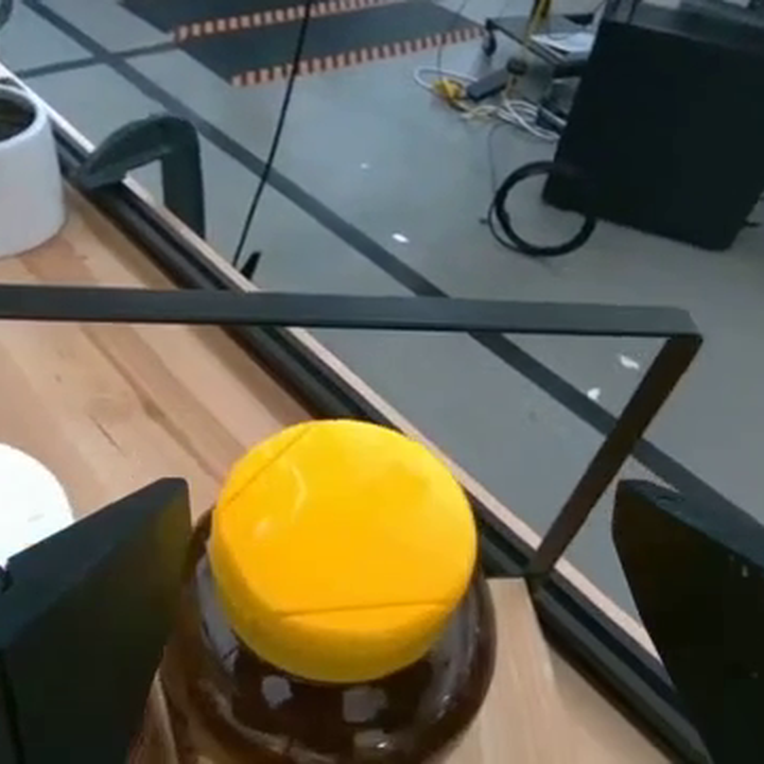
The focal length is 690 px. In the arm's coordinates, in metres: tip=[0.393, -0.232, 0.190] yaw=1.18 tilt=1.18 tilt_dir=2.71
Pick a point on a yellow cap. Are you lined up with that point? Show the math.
Yellow cap: pixel (349, 557)
Spot straight below the gripper: (403, 540)
Gap right in the picture ≈ -0.008 m
Gap up in the picture ≈ -0.003 m
Picture right, in the arm's axes = (cos(yaw), sin(yaw)) = (cos(1.18), sin(1.18)) = (0.381, 0.925)
Picture up, in the arm's axes = (-sin(yaw), cos(yaw)) = (-0.925, 0.381)
Move = gap right * picture right + gap up * picture up = -0.008 * (0.381, 0.925) + (-0.003) * (-0.925, 0.381) = (0.000, -0.009) m
New position = tip + move = (0.393, -0.232) + (0.000, -0.009) = (0.393, -0.241) m
Distance to move = sqrt(0.000^2 + (-0.009)^2) = 0.009 m
Lined up (within 0.02 m)? 0.009 < 0.02, so yes
